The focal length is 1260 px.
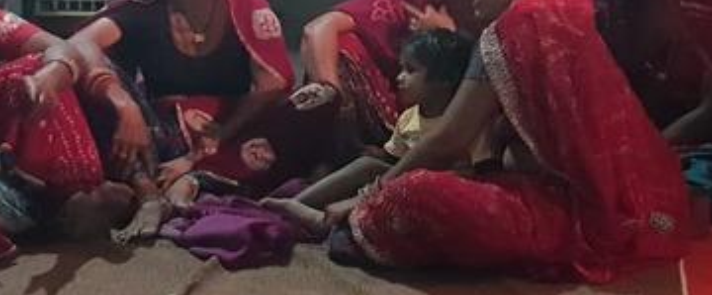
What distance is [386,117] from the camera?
13.1ft

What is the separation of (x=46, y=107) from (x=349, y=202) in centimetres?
85

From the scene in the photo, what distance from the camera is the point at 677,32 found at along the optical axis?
3838 millimetres

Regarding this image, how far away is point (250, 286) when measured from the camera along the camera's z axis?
307 centimetres

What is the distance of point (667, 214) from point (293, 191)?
112 cm

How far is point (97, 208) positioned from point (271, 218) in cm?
51

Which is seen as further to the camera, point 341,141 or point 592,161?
point 341,141

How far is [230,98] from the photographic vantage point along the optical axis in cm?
398

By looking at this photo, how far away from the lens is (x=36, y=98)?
3312 mm

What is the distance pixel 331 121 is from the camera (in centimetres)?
390

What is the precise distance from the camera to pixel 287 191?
3754mm

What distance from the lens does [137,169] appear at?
3731 mm

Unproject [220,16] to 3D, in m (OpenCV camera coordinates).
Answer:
(-0.43, -0.41, 3.96)

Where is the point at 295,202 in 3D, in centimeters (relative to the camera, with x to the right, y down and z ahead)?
(-17, 15, 351)

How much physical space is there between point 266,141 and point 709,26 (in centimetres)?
137

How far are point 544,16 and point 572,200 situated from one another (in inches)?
17.9

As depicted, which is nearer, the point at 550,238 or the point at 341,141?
the point at 550,238

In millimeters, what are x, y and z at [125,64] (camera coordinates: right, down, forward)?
(-739, -266, 4007)

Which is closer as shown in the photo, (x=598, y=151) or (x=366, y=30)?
(x=598, y=151)

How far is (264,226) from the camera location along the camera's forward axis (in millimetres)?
3336

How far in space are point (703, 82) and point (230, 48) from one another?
4.79 feet
